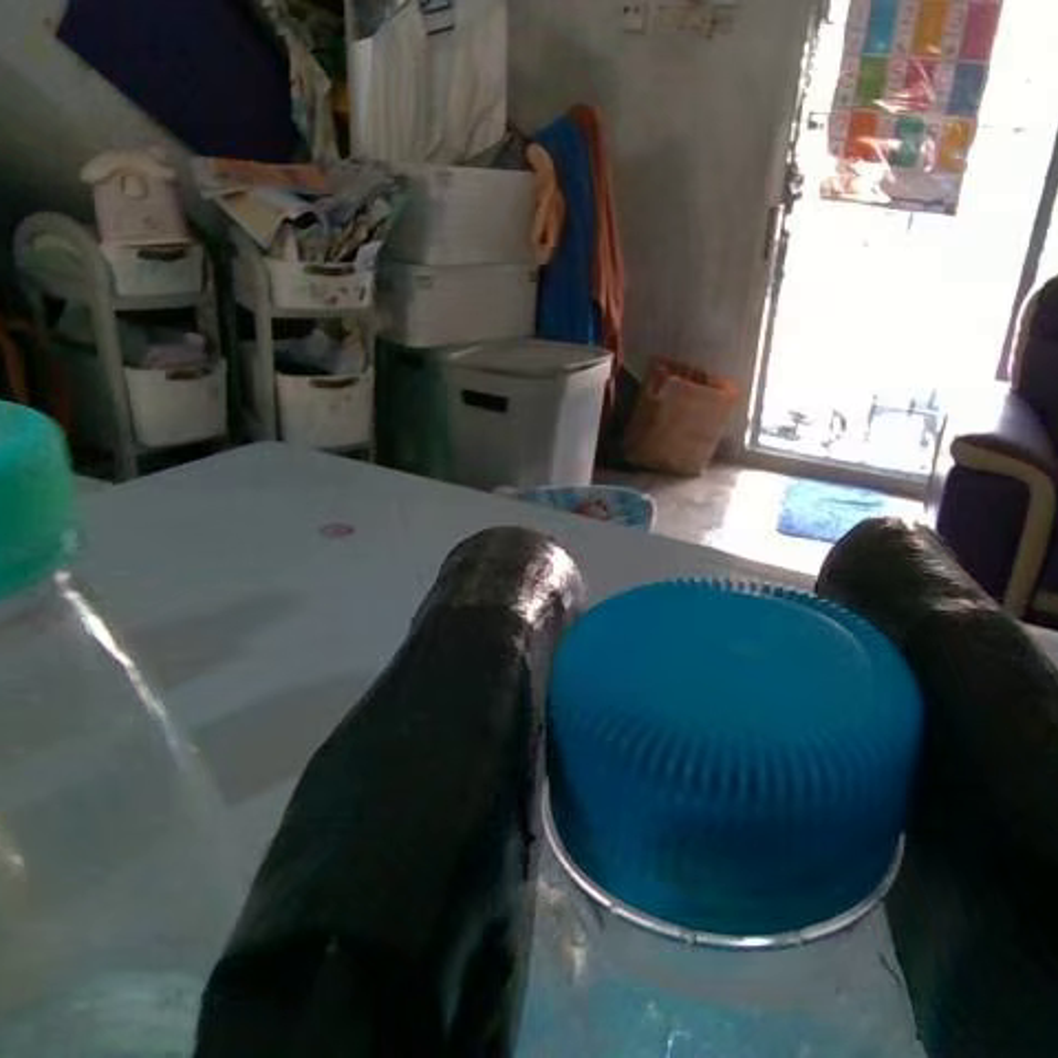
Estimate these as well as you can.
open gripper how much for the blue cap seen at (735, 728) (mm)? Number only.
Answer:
27
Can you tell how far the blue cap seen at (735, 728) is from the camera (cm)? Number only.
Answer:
6.4
